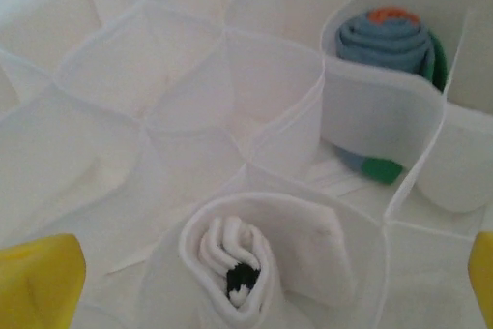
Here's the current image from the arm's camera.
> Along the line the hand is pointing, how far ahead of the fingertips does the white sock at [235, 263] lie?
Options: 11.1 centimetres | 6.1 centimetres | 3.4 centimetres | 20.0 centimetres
3.4 centimetres
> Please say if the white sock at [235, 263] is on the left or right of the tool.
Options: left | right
left
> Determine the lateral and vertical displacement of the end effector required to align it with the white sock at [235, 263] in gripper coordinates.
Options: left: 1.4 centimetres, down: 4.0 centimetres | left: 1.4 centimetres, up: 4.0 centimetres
left: 1.4 centimetres, down: 4.0 centimetres
